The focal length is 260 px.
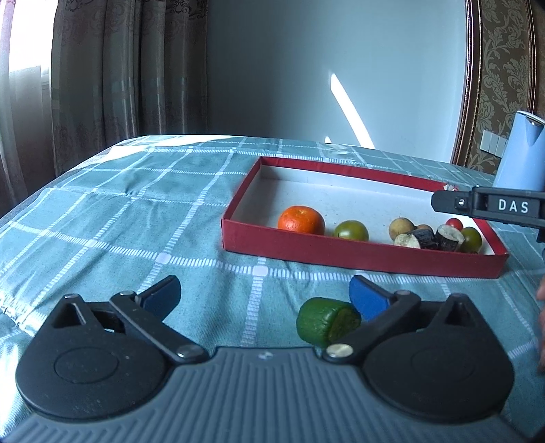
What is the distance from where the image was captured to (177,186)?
34.4 cm

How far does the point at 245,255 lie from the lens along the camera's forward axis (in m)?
0.232

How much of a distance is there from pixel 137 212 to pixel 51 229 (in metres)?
0.123

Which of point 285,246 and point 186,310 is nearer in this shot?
point 186,310

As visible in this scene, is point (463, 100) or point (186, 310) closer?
point (186, 310)

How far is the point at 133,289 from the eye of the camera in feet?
0.585

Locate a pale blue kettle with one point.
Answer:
(521,150)

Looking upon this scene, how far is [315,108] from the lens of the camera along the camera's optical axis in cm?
107.7

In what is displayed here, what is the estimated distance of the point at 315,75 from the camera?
1.002m

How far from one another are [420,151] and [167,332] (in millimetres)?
1207

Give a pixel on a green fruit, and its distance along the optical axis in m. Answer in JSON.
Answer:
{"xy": [351, 231], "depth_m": 0.222}

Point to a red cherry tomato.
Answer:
[455,223]

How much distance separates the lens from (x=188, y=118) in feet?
3.745

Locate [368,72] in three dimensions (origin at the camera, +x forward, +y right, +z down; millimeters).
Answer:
(913, 419, -639)

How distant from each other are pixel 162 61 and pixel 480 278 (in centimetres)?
111.9

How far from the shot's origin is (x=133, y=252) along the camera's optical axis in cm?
21.7

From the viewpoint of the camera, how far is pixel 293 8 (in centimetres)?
86.3

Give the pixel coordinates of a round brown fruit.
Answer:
[401,227]

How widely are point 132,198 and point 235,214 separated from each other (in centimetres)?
15.9

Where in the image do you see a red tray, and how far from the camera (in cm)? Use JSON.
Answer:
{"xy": [359, 258], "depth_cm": 21.2}

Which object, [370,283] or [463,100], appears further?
[463,100]

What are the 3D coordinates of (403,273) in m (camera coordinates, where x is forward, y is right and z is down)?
(0.215, 0.124, 0.049)
